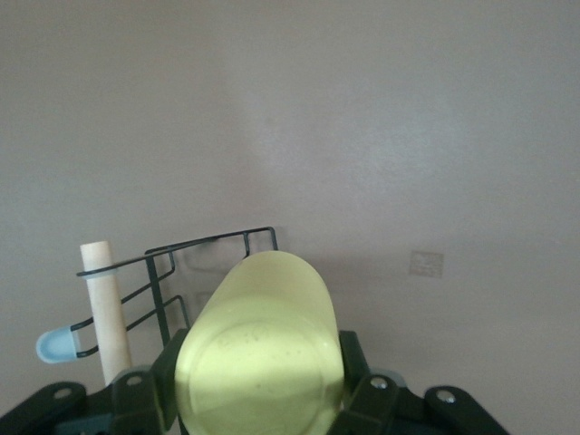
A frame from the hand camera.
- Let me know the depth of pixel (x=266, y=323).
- 11.5 cm
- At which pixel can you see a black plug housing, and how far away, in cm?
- The camera can't see the black plug housing from here.
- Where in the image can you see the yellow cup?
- (x=258, y=348)
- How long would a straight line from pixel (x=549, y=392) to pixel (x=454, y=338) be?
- 9.5 cm
